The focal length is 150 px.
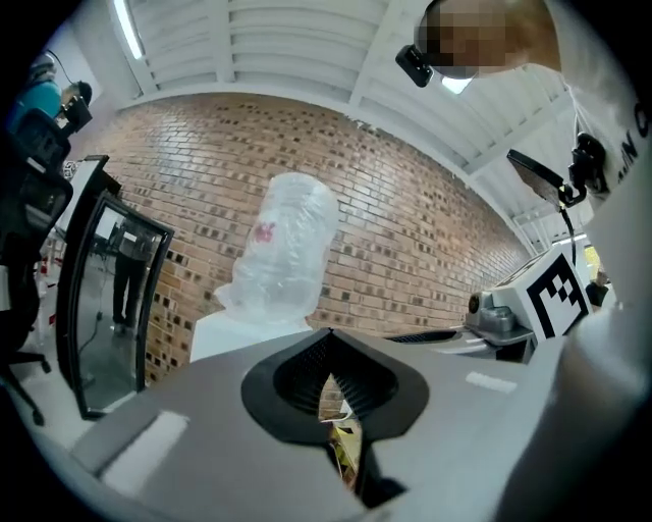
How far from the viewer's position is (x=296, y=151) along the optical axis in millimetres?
843

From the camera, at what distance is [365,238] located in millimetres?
832

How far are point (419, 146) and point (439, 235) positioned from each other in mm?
947

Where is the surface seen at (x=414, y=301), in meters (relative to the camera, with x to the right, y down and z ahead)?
(0.512, 0.259, 0.833)

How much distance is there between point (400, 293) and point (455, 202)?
1.092 metres

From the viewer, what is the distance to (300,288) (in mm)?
386

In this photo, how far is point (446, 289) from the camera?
0.915 meters

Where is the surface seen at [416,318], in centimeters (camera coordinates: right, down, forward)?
(52.7, 36.5, 81.6)

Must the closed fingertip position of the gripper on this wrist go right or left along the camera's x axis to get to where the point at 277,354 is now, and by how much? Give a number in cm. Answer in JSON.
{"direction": "left", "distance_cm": 3.3}

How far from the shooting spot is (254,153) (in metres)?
0.777

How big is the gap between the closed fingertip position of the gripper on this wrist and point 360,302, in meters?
0.688

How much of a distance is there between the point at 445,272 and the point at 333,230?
95.5cm

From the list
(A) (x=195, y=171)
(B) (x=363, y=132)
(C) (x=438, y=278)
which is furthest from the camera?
(B) (x=363, y=132)

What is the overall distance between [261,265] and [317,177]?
0.699 meters

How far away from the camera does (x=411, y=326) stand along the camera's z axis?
79.9cm

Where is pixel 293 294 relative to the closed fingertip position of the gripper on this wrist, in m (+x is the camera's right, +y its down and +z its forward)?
(-0.095, 0.038, 0.267)

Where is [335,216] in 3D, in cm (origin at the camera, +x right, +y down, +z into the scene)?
(2.3, -13.4, 48.7)

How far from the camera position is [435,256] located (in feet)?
3.074

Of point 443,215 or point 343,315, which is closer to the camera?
point 343,315

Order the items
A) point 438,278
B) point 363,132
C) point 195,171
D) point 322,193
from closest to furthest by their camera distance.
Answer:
point 322,193
point 195,171
point 438,278
point 363,132

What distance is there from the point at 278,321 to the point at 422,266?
90.4 cm

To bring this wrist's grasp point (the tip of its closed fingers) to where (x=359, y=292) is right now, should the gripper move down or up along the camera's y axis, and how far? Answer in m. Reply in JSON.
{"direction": "down", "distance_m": 0.121}

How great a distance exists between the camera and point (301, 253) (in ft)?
1.245

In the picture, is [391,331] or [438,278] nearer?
[391,331]

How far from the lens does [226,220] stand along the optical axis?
0.679 metres

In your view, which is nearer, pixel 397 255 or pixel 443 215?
pixel 397 255

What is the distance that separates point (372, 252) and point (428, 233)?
494 millimetres
